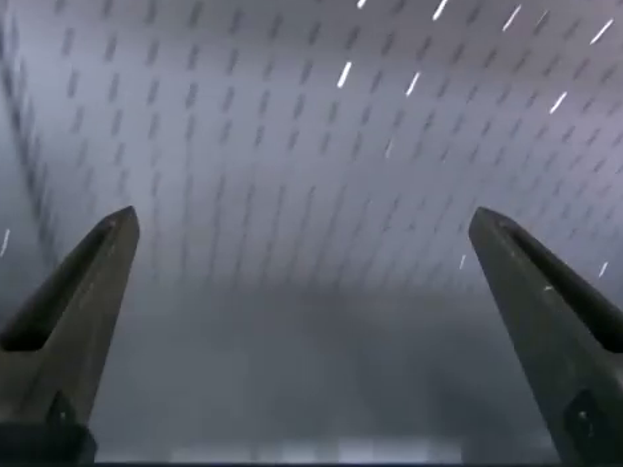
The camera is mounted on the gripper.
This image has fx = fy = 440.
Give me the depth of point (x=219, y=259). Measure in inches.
15.8 in
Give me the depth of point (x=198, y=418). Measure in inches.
11.8 in
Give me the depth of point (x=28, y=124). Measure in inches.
11.9 in
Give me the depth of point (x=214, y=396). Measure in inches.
12.5 in
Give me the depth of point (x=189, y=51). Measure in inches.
11.5 in
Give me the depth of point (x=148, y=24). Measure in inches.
10.9 in
